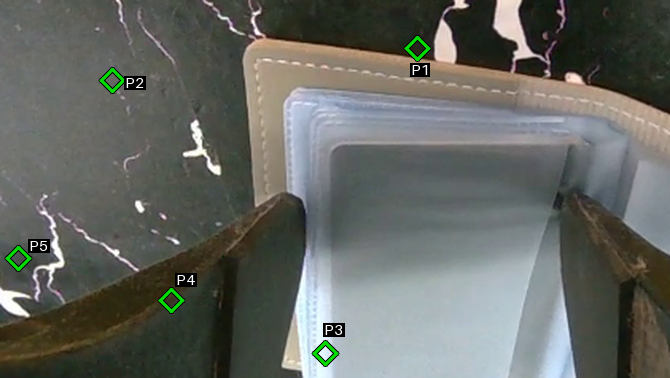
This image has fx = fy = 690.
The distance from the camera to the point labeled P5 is 228 millimetres.
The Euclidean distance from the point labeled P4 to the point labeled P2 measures 94 millimetres.
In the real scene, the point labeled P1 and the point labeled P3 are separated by 84 millimetres, point to point.
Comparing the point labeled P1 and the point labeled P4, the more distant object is the point labeled P1.
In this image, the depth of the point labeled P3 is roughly 182 millimetres.
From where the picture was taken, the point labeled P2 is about 172 millimetres away.
